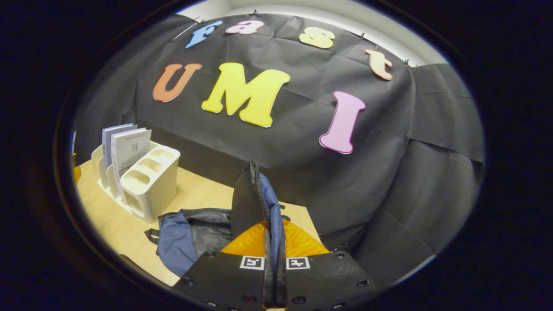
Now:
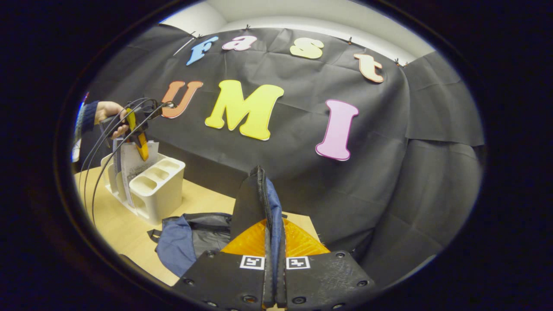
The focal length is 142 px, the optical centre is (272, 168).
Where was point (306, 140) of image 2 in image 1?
[310, 129]
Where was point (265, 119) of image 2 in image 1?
[268, 105]
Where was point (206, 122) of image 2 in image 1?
[203, 106]
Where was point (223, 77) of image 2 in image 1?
[224, 60]
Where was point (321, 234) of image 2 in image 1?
[317, 225]
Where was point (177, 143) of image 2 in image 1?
[170, 127]
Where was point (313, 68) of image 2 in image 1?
[322, 57]
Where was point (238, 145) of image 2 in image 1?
[237, 132]
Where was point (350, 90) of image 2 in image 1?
[358, 84]
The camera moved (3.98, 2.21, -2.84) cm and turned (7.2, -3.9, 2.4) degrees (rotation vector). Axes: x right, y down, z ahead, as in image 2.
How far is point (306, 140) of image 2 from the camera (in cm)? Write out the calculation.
In image 1: (310, 129)
Lens distortion: too large to triangulate
Estimated depth: about 57.9 cm
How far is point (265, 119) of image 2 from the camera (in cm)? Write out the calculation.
In image 1: (268, 105)
Lens distortion: too large to triangulate
Estimated depth: about 60.4 cm
